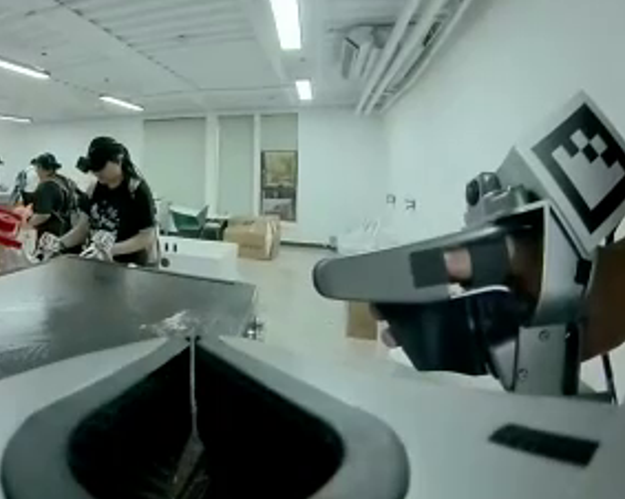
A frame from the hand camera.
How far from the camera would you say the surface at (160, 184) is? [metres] 4.31 m
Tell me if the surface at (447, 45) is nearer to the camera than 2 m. no
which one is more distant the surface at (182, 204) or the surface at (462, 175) the surface at (182, 204)
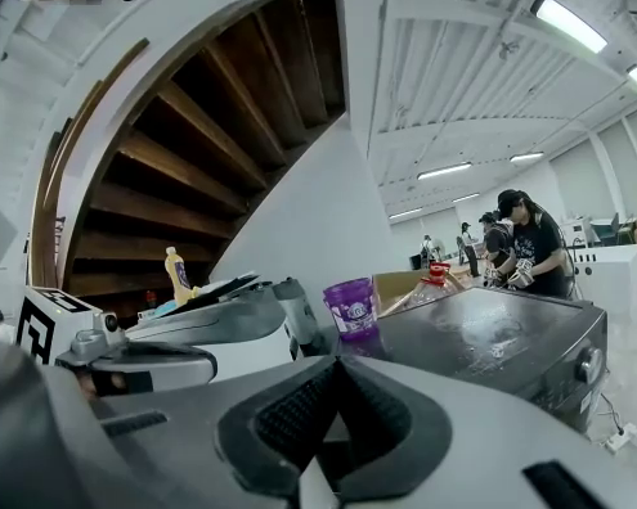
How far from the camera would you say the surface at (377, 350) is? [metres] 0.44 m
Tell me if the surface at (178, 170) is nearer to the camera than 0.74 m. no
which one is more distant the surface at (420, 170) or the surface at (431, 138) the surface at (420, 170)
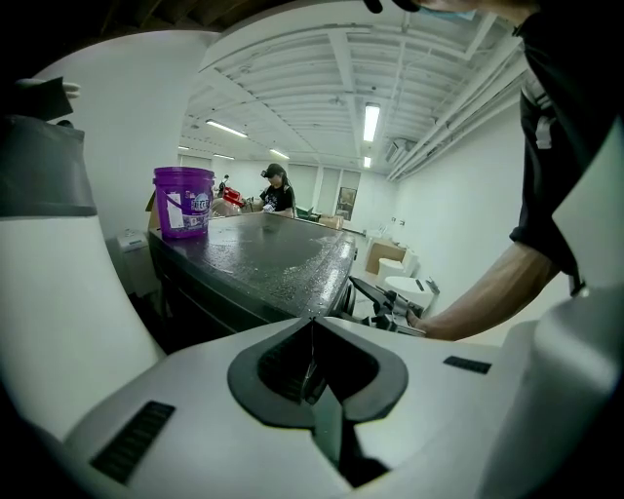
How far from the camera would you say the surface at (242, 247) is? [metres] 0.32 m
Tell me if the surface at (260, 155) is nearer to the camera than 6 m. yes
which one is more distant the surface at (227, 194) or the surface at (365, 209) the surface at (365, 209)
